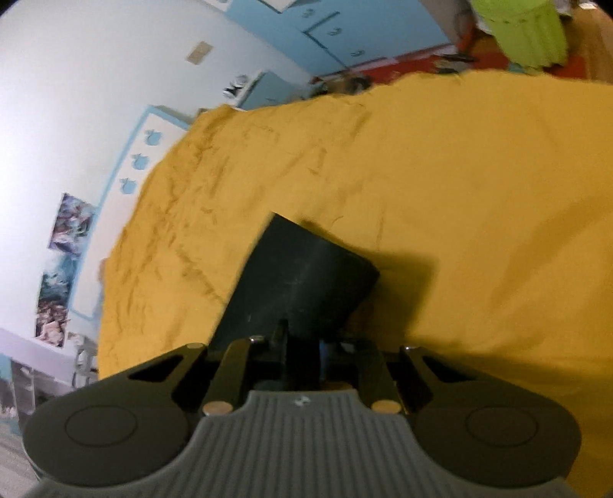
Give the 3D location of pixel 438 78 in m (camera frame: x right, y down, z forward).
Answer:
(0.101, -0.135, 0.166)

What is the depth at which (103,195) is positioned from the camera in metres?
1.357

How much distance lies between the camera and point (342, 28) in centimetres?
101.3

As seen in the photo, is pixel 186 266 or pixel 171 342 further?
pixel 186 266

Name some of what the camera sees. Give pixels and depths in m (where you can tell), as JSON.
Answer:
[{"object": "pants", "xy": [302, 279]}, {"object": "wrinkled yellow bedspread", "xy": [459, 191], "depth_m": 0.119}]

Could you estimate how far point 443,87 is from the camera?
0.155m

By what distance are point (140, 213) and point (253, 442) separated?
1.363 meters

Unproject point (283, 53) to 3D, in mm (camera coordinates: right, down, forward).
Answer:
(-129, -1299, 1466)

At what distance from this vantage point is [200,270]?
43.8cm

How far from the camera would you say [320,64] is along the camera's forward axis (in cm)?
144.4

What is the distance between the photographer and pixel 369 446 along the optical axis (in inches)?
1.87

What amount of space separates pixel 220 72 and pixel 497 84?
5.648 ft

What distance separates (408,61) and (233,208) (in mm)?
1205

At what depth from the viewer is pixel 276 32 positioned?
125.7cm

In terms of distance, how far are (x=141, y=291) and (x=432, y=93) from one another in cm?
107.9

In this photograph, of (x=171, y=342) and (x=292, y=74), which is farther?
(x=292, y=74)

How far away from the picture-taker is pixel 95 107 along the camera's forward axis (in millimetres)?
1158

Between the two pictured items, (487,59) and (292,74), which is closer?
(487,59)
